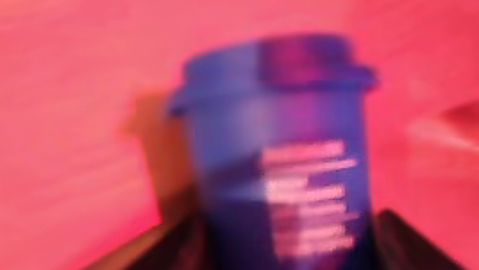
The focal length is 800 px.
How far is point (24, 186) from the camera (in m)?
0.138
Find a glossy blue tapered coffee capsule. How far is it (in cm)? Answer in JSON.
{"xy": [279, 179], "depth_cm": 11.7}
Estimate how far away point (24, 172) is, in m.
0.139
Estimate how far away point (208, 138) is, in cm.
12.3
